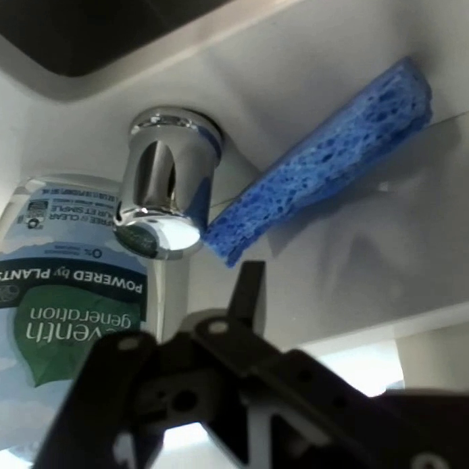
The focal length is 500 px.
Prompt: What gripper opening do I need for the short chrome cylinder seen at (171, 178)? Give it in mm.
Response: Approximately 40 mm

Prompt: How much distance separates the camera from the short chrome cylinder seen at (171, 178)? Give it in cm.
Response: Approximately 22.2 cm

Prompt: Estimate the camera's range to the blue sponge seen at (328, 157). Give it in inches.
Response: Approximately 7.3 in

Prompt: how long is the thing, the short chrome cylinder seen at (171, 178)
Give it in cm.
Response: Approximately 7.3 cm

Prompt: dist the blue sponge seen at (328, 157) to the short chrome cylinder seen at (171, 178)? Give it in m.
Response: Approximately 0.078 m

